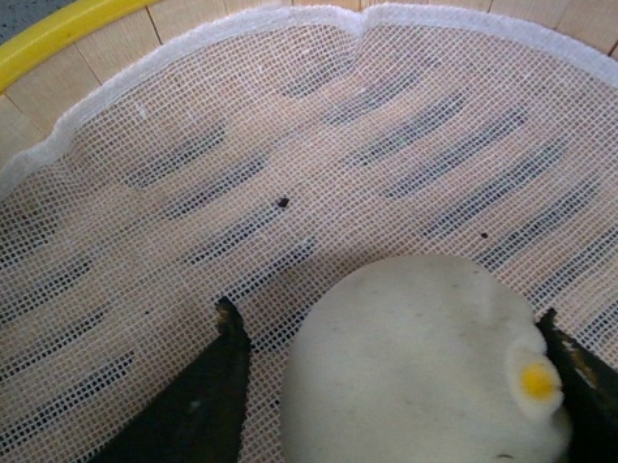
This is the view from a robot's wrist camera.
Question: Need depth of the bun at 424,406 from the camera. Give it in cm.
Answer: Approximately 7.3 cm.

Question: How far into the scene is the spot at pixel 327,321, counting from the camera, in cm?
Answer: Somewhere near 8.4 cm.

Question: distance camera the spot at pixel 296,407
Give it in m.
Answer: Its depth is about 0.082 m.

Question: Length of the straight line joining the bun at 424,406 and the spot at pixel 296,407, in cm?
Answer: Looks like 2.1 cm.

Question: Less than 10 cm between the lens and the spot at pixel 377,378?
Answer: yes

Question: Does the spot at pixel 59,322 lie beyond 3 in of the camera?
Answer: yes

